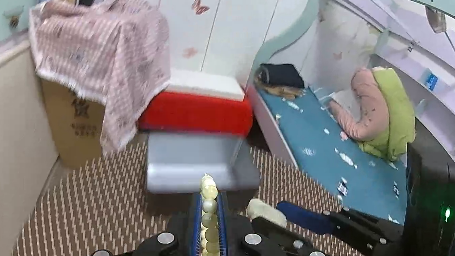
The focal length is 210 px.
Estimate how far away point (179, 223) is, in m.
0.09
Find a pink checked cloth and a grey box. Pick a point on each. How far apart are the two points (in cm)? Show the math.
Pink checked cloth: at (107, 50), depth ≈ 64.8 cm
Grey box: at (178, 159), depth ≈ 26.4 cm
Offset across the image ≈ 50.0 cm
Depth offset = 64.8 - 26.4 = 38.4 cm
Total distance = √(offset across the image² + depth offset²) = √(50.0² + 38.4²) = 63.0 cm
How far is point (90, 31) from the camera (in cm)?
60.4
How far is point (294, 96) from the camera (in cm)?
141.4
